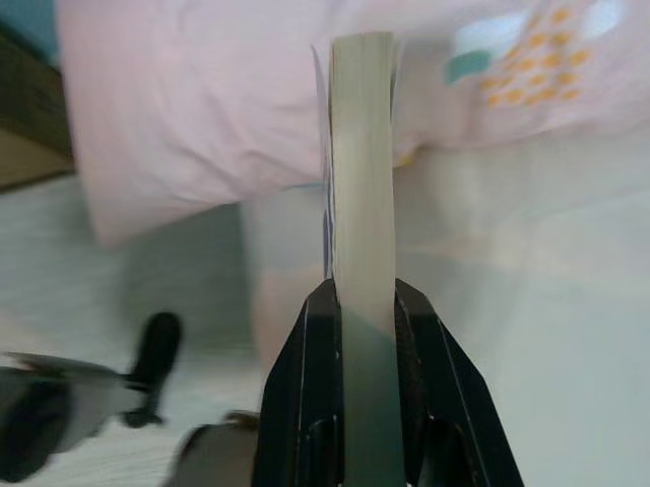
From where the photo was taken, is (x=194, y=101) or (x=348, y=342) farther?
(x=194, y=101)

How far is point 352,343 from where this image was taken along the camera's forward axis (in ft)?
0.28

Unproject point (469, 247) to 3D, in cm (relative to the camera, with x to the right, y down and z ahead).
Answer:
(8.6, 0.6, 24.3)

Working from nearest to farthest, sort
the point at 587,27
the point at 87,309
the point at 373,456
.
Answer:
the point at 373,456 < the point at 587,27 < the point at 87,309

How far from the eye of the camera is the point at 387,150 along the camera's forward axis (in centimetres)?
9.7

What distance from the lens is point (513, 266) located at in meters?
0.23

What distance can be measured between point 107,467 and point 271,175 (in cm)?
75.0

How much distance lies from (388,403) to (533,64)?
0.21 m

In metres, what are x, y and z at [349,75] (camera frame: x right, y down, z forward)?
(0.006, -0.040, 0.101)

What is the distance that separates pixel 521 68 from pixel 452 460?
8.38 inches

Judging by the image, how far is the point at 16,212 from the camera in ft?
2.88

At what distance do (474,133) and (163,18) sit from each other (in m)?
0.18

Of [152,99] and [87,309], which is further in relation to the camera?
[87,309]

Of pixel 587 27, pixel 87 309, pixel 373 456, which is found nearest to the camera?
pixel 373 456

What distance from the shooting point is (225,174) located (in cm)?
24.8

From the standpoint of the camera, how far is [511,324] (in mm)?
228

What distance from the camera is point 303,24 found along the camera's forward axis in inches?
8.15

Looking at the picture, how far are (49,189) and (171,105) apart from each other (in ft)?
2.69

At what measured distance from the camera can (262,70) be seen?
214 mm

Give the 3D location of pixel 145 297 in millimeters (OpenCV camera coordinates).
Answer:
(-363, 124, 842)

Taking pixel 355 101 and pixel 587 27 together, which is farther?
pixel 587 27

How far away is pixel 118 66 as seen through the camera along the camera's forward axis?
0.762 feet

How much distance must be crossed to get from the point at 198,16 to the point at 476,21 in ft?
0.46
